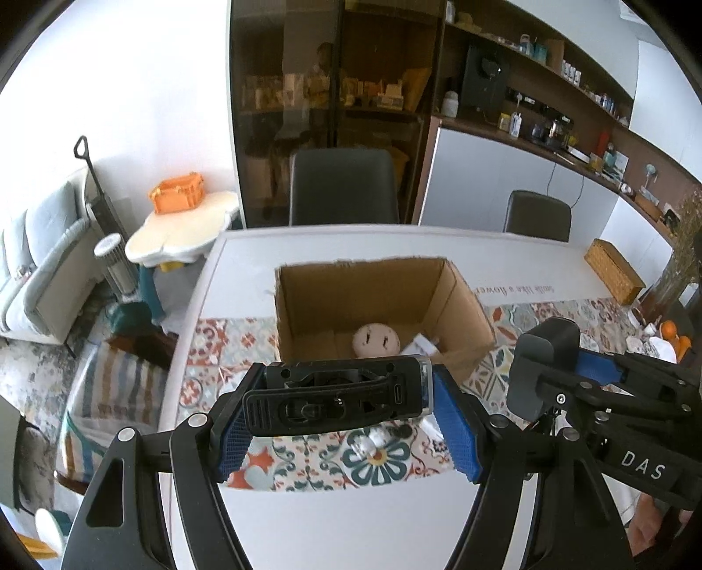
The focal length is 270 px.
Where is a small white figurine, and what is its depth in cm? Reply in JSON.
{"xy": [374, 339], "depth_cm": 38.8}
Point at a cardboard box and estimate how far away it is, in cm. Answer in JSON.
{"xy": [323, 301], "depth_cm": 37.4}
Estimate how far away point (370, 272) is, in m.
0.348
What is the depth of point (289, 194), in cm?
123.2
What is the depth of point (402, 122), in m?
1.031
